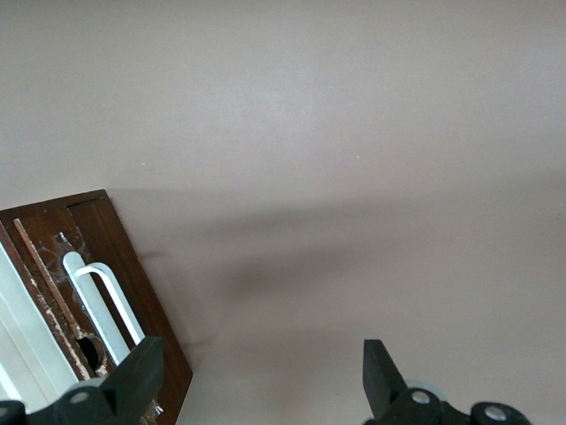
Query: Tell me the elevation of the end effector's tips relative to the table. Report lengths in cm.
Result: 39.9
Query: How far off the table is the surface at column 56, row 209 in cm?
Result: 13.3
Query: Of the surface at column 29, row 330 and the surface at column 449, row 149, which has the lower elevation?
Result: surface at column 449, row 149
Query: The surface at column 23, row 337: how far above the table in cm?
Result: 25.0
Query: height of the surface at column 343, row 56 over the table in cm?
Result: 0.0
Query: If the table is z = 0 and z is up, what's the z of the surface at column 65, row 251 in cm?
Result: 15.8
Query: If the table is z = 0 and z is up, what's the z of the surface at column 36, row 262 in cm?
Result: 20.1
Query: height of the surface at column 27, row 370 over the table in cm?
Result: 26.2
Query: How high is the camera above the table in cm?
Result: 54.7
